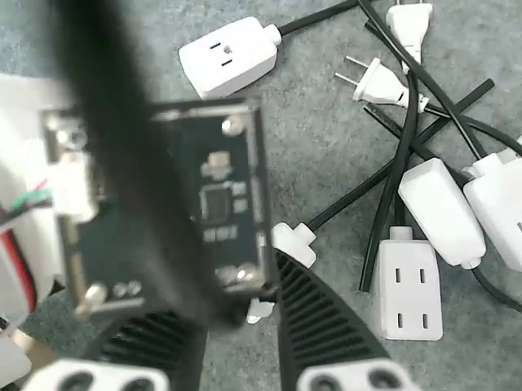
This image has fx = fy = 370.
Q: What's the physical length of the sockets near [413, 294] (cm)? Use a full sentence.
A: The true length of the sockets near [413, 294], not its pixel size, is 5.6 cm.
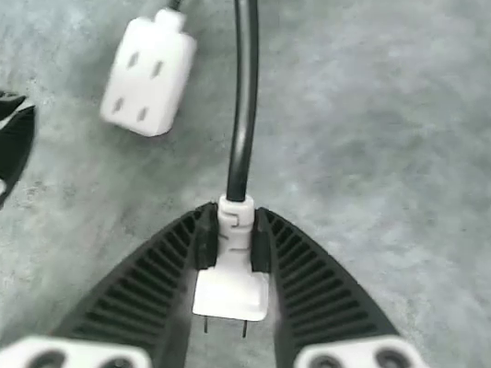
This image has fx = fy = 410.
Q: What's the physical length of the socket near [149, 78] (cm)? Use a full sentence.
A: The true length of the socket near [149, 78], not its pixel size, is 5.9 cm.
